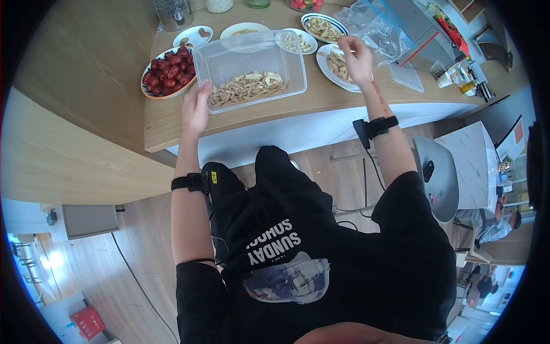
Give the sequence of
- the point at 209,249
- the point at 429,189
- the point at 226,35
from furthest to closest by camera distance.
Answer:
the point at 429,189 > the point at 226,35 > the point at 209,249

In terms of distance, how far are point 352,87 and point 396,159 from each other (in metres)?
0.245

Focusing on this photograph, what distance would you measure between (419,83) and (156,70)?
3.109 feet

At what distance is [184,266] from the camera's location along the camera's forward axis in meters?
0.246

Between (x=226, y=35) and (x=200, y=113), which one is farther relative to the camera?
(x=226, y=35)

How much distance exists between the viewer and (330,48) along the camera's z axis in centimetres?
44.0

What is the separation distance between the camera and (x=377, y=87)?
30.7 centimetres

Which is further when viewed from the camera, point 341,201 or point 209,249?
point 341,201

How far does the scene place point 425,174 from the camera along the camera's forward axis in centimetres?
54.4

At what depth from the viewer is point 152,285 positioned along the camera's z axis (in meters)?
0.993

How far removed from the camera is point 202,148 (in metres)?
0.713

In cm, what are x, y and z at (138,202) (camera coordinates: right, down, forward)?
(-106.9, 29.6, 110.9)

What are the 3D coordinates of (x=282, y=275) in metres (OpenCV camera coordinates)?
(0.019, 0.192, 0.268)

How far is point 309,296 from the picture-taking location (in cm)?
20.1

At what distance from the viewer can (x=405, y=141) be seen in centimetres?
28.5

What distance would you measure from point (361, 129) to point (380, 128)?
0.051 meters

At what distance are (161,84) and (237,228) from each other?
1.376ft

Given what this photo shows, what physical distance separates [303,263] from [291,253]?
0.205ft

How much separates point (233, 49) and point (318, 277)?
534 millimetres

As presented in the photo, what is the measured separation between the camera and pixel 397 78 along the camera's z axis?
0.469m

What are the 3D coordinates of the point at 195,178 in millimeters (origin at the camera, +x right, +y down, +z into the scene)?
(-145, 24, 315)

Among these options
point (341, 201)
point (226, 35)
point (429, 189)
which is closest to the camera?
point (226, 35)
